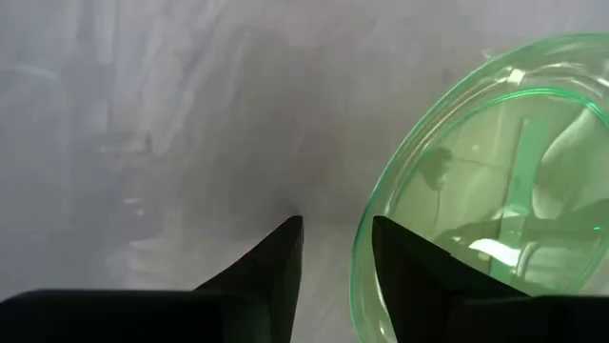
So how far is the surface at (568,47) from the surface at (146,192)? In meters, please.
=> 0.159 m
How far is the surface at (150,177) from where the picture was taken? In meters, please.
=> 0.095 m
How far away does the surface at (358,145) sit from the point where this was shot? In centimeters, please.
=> 10.8 cm
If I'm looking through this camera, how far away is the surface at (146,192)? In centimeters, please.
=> 9.6 cm
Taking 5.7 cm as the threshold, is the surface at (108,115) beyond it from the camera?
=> yes
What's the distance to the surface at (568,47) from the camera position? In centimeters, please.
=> 11.4 cm
